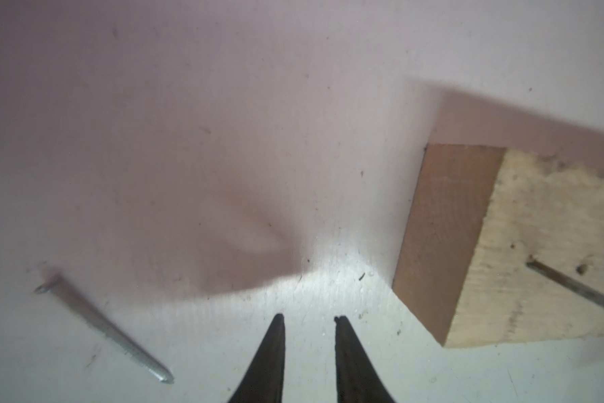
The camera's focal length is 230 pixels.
Measured left/right from the fingertips, the loose nail at pixel x=102, y=330 sits 9.0 centimetres to the left.
Going by the hand-eye camera, the hand must shift toward the block at pixel x=509, y=264 up.
Relative to the jaws, the side-to-side position of the block at pixel x=509, y=264 is 8.3 centimetres to the right.
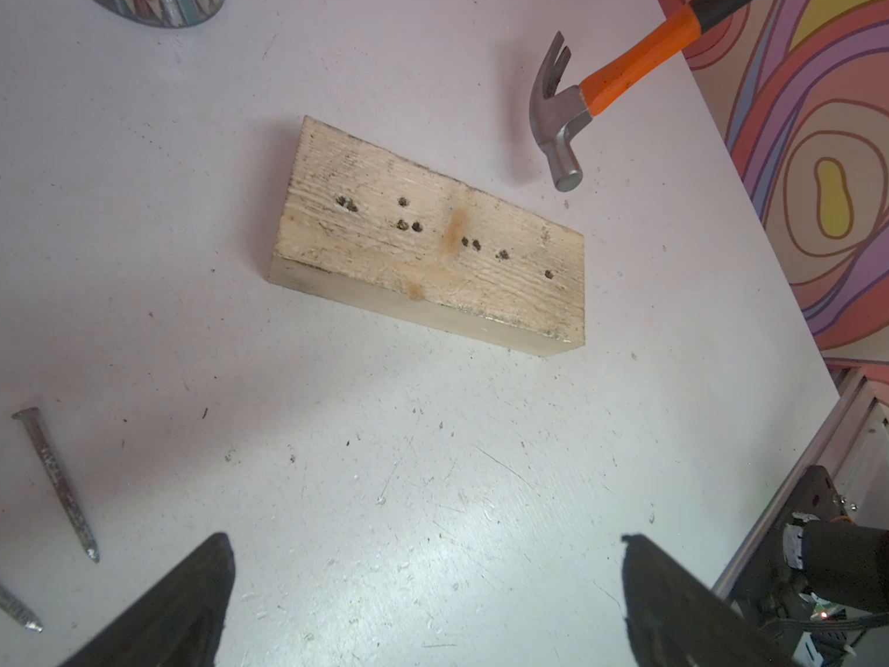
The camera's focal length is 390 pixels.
Measured left/right from the fingertips, the wooden block sits 0.5 centimetres to the right.
Going by the hand-eye camera, the hand must shift toward the wooden block up.
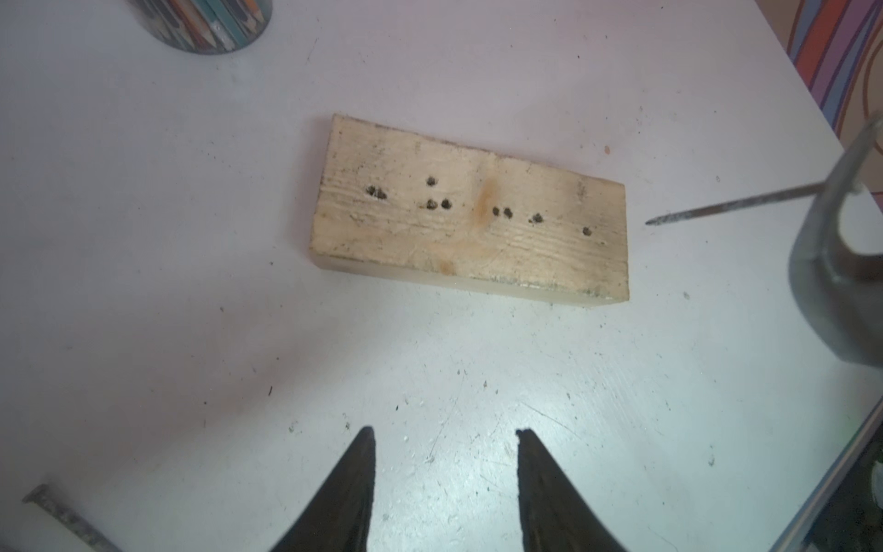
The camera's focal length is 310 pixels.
Measured left/right from the fingertips, the wood block sits 1.5 centimetres to the right.
Going by the hand-eye camera, the hand must shift toward the wood block up.
